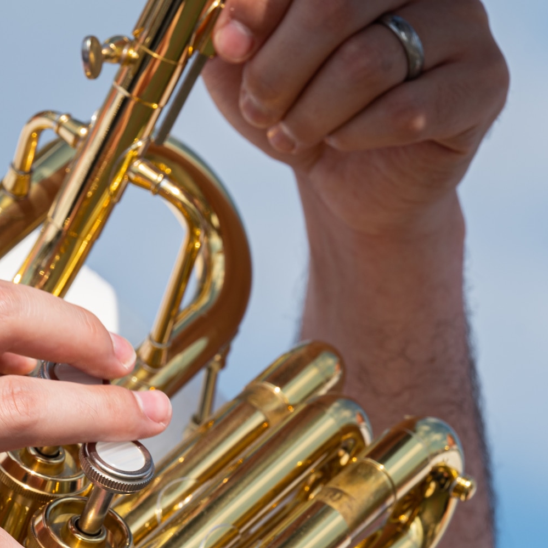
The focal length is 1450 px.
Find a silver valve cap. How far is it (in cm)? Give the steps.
Location: (118, 465)
Edges: (80, 457), (153, 473)
Size in pixels = √((153 − 80)² + (473 − 457)²) = 75 px
Physical size ≈ 2.4 cm
Depth = focal length × physical size ÷ size in pixels = 1450 × 2.4 ÷ 75 = 46.4 cm
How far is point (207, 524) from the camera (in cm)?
59.1
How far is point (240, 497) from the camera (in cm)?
60.4
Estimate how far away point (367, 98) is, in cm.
63.8
